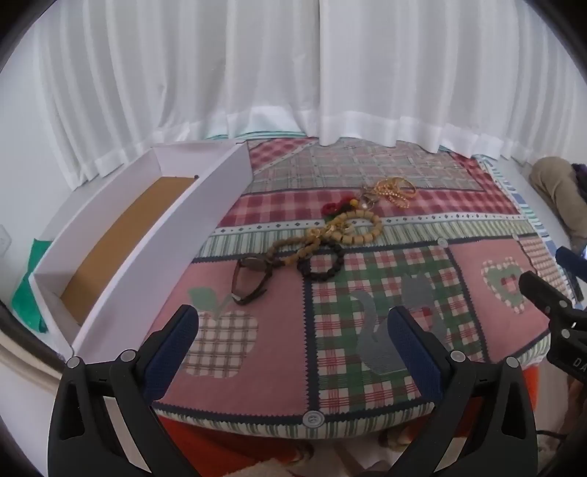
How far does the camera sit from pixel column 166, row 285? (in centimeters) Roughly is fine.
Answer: About 30 cm.
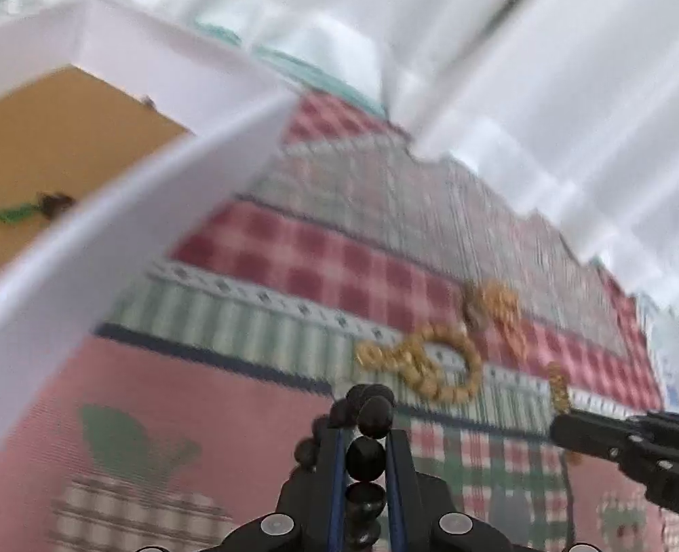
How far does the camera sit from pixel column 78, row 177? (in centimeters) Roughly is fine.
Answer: About 31 cm.
